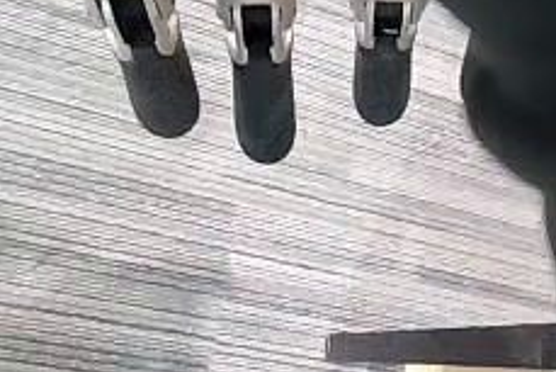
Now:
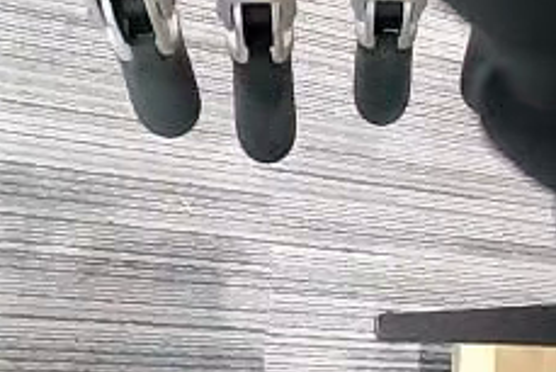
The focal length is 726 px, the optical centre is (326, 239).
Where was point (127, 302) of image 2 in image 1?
[75, 295]
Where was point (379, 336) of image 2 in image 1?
[329, 356]
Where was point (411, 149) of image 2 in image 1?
[379, 177]
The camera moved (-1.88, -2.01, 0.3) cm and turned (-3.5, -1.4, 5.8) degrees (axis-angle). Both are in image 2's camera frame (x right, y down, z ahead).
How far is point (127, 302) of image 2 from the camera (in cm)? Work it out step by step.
In image 1: (75, 295)
Lens distortion: small
With the camera's turn undone = (75, 295) rotated by (3.5, 1.4, -5.8) degrees = (100, 274)
Disparity in y = 274 - 302 = -28 px
Pixels from centre = 274 - 239 = 35 px
Depth = (focal length * move down - pixels from centre * move ahead) / disparity = (726 * (-2.01) - 35 * 0.3) / (-28) = (-1459.26 - 10.5) / (-28) = -1469.76 / (-28) = 52.5 cm
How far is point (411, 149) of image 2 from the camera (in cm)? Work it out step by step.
In image 1: (379, 177)
Lens distortion: small
With the camera's turn undone = (379, 177) rotated by (3.5, 1.4, -5.8) degrees = (388, 126)
Disparity in x = 388 - 411 = -23 px
Pixels from centre = 388 - 326 = 62 px
Depth = (focal length * move right - pixels from centre * move ahead) / disparity = (726 * (-1.88) - 62 * 0.3) / (-23) = (-1364.88 - 18.6) / (-23) = -1383.48 / (-23) = 60.2 cm
